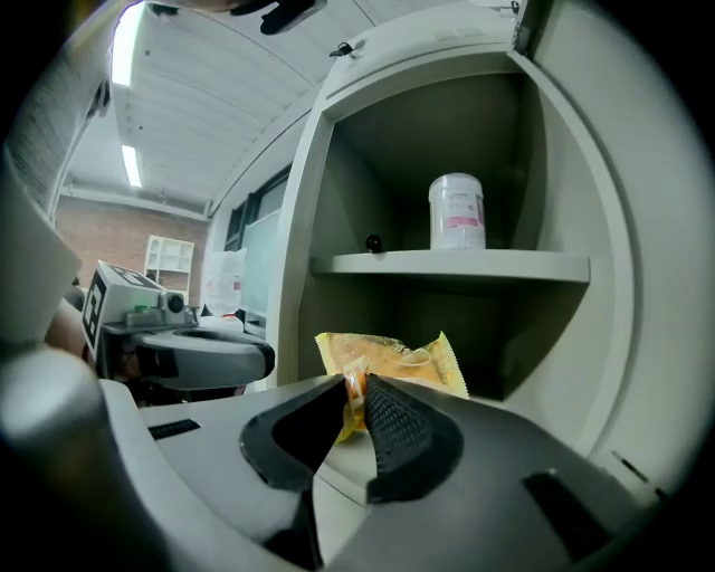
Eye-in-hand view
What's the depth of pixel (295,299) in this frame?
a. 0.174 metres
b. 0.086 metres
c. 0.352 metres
a. 0.174 metres
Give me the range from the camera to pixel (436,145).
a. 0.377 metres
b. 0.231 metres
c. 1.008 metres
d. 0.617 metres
b. 0.231 metres
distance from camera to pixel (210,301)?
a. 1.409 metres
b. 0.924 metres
b. 0.924 metres
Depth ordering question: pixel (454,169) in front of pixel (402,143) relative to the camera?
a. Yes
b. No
b. No
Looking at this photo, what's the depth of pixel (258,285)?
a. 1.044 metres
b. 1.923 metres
b. 1.923 metres
